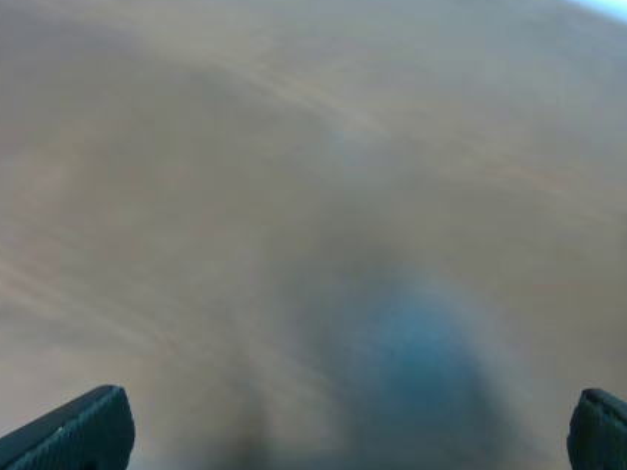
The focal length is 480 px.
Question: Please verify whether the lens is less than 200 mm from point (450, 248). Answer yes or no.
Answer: no

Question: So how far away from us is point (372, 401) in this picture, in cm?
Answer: 20.9 cm

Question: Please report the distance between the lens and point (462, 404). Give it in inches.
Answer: 8.5 in

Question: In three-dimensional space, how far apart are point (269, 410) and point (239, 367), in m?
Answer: 0.022 m

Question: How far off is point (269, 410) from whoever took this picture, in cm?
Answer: 20.0 cm

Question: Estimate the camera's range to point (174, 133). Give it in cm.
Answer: 28.3 cm

